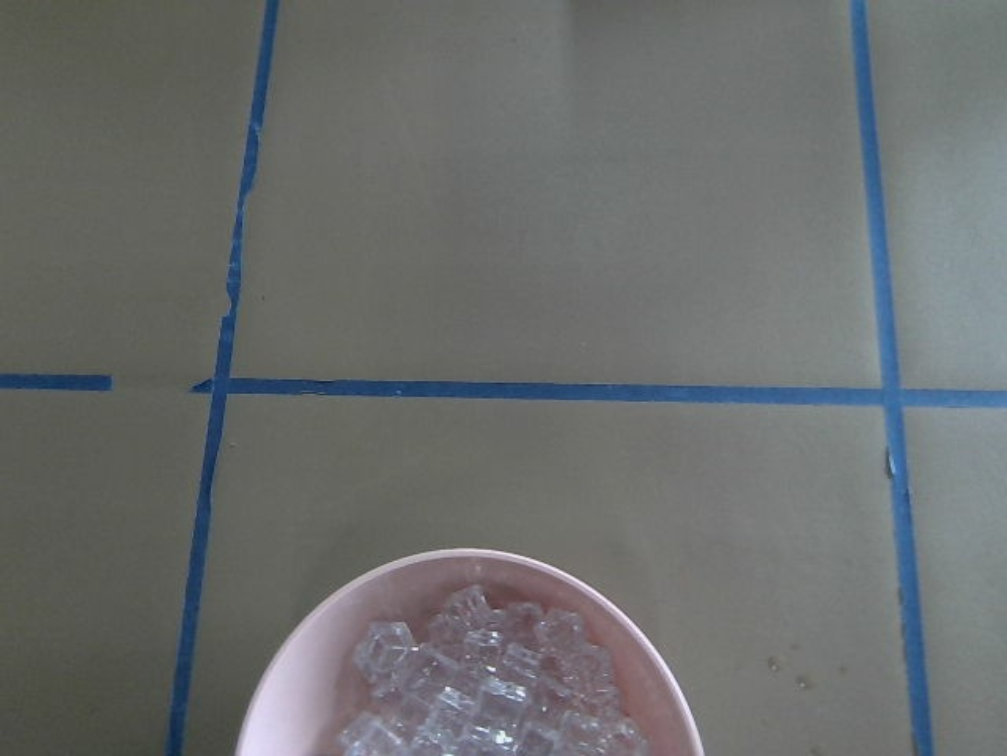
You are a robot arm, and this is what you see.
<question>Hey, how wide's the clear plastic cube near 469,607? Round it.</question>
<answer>approx. 2 centimetres</answer>
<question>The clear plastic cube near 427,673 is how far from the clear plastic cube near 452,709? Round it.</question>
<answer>approx. 2 centimetres</answer>
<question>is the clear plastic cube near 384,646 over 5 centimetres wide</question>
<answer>nope</answer>
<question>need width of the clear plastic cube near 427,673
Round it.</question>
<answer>approx. 2 centimetres</answer>
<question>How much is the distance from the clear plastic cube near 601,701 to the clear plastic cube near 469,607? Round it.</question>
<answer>approx. 8 centimetres</answer>
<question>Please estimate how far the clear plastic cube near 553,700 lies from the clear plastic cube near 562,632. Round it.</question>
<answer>approx. 3 centimetres</answer>
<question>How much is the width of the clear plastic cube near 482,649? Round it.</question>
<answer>approx. 2 centimetres</answer>
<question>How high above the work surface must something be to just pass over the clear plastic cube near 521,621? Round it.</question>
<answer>approx. 4 centimetres</answer>
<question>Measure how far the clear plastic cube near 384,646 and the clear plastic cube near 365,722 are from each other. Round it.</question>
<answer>approx. 4 centimetres</answer>
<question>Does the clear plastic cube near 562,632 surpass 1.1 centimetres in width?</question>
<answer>yep</answer>
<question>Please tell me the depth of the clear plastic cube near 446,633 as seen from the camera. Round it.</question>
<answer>approx. 38 centimetres</answer>
